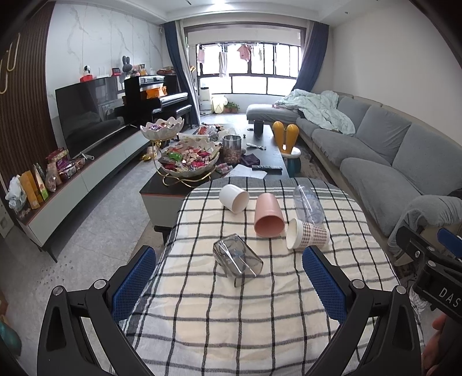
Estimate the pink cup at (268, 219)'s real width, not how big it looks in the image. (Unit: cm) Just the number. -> 6.6
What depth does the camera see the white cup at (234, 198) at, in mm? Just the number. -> 459
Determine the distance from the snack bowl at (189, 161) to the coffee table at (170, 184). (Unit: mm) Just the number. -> 138
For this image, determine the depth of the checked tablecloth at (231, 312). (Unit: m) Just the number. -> 0.276
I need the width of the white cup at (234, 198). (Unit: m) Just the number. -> 0.087
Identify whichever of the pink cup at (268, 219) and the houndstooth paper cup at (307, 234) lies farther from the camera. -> pink cup
